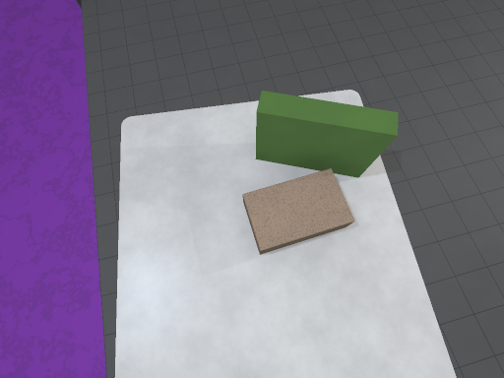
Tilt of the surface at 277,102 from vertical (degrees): 90 deg
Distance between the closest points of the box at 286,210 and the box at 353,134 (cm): 1 cm
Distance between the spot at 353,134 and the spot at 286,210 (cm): 12 cm
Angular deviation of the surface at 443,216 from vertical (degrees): 90 deg
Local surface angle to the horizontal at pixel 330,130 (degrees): 90 deg
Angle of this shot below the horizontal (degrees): 70 deg
